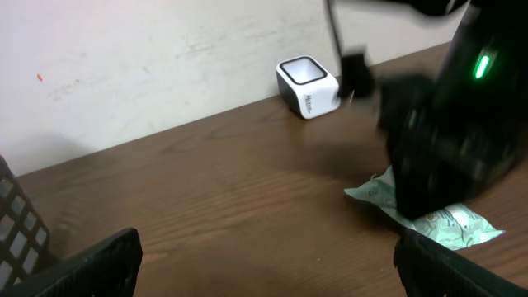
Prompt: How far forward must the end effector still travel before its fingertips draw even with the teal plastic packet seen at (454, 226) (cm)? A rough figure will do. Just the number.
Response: 13

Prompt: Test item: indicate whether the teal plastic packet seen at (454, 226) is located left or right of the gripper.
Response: right

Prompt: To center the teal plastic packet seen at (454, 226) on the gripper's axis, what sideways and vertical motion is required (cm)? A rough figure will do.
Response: right by 19 and down by 11

